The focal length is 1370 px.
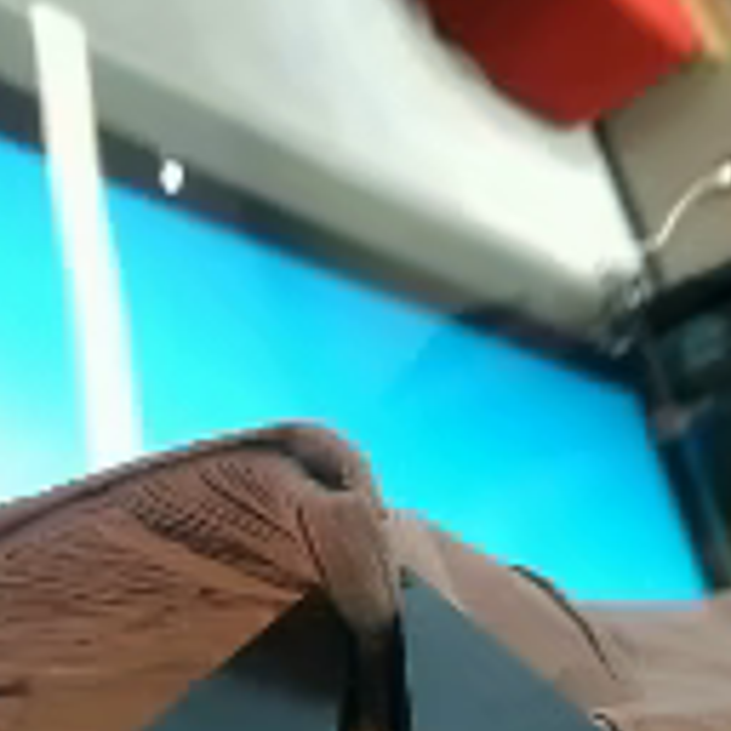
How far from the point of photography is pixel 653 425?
1.28 metres

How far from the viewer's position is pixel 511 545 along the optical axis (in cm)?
94.0

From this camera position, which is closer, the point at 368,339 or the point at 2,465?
the point at 2,465

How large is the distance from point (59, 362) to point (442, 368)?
1.283 feet

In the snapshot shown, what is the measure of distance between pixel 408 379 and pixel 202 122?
228 mm

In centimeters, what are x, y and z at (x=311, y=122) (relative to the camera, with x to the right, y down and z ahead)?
(-4.3, -19.2, 108.9)

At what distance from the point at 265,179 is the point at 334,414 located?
203 millimetres

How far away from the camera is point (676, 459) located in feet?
4.17

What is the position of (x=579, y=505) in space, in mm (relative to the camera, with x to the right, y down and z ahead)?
(164, 107, 1055)

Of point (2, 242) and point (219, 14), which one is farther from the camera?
point (219, 14)

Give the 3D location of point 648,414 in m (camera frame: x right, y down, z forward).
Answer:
(0.262, 0.045, 1.281)

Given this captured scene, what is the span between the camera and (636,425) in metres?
1.24

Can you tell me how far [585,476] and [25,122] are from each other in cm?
53.3

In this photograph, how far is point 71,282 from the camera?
735 mm

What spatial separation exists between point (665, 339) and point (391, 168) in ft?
1.43

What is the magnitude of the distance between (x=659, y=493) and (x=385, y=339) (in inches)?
13.73

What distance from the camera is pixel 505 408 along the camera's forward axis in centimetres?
105.5

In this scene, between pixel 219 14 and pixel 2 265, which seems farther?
pixel 219 14

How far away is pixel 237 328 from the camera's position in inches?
32.92

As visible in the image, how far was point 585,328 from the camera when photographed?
1.28 meters

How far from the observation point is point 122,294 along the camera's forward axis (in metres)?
0.77
